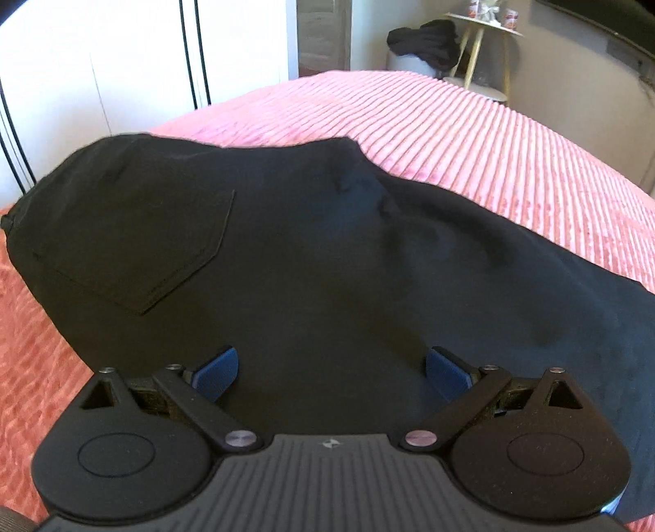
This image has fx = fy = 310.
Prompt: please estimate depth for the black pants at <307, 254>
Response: 0.209 metres

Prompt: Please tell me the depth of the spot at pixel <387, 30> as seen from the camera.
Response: 1.693 metres

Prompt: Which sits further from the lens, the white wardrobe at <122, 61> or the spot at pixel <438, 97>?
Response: the white wardrobe at <122, 61>

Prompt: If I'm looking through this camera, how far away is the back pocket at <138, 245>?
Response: 0.212 metres

